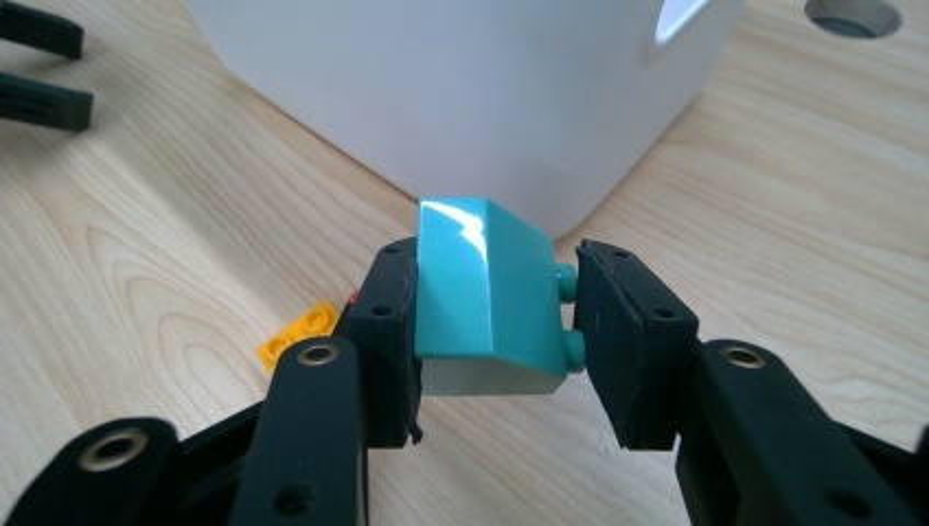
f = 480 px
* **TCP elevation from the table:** 7.7 centimetres
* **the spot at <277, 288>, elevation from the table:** 0.0 centimetres
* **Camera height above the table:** 17.7 centimetres
